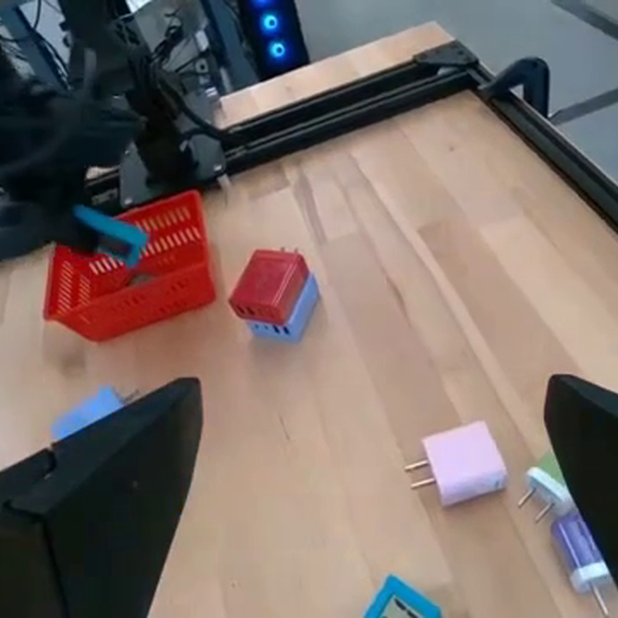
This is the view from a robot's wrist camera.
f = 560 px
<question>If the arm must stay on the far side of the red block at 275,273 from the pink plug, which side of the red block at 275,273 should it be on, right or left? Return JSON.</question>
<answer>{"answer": "left"}</answer>
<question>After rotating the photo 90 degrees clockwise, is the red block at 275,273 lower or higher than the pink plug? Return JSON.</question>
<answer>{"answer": "higher"}</answer>
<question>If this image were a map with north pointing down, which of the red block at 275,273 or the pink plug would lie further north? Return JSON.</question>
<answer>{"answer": "the pink plug"}</answer>
